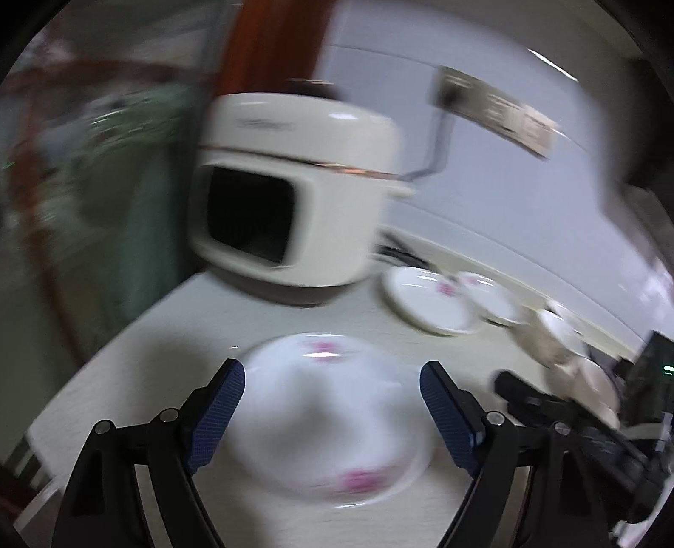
Any idea how far the spot at pixel 189,317 is from the counter seen at 145,360? (Unit: m) Digits only.
Answer: 0.063
how far between the spot at pixel 250,140 and the spot at pixel 282,225
(Unit: m) Digits only.
Answer: 0.080
Which has more distance from the camera: the spot at pixel 282,225 or the spot at pixel 203,380?
Answer: spot at pixel 282,225
